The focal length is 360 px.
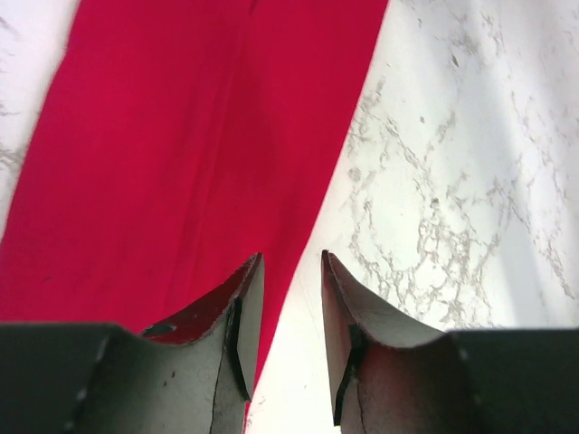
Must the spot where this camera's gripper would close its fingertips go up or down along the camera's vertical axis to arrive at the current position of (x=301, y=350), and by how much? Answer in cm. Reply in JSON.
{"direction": "down", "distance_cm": 9.2}

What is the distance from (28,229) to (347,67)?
268 millimetres

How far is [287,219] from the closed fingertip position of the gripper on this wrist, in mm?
138

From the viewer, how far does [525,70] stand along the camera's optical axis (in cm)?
40.9

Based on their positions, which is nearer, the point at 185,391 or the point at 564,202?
the point at 185,391

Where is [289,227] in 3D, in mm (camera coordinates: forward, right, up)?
(287, -5, -7)

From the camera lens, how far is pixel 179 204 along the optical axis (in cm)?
25.5

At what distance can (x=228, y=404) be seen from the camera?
0.08m

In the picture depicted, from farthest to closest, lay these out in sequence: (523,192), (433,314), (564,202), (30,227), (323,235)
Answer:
(564,202) → (523,192) → (433,314) → (323,235) → (30,227)

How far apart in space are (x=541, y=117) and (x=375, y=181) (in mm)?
255

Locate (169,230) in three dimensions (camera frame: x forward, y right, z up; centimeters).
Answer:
(25.3, -8.9, -0.8)

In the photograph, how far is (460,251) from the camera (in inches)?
14.46

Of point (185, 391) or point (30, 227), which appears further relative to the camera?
point (30, 227)

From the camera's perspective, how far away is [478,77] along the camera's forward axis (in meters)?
0.38

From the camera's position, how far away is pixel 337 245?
1.015 ft

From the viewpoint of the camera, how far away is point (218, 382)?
0.220 feet

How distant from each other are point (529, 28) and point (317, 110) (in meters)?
0.31

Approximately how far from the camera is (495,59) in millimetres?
389

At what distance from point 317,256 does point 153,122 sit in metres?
0.16

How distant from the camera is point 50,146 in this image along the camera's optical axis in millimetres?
224

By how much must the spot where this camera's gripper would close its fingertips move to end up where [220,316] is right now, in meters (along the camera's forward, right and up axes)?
(-0.067, -0.016, -0.004)

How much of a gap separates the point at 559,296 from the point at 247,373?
1.567ft

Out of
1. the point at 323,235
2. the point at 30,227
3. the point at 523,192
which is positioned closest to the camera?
the point at 30,227

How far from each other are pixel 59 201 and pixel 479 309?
1.305ft

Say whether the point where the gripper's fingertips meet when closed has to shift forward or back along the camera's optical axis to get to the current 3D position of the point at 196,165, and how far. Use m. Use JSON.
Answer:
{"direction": "forward", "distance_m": 0.111}

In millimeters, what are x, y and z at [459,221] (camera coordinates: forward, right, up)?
(366, 171, -4)

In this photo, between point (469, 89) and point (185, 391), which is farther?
point (469, 89)
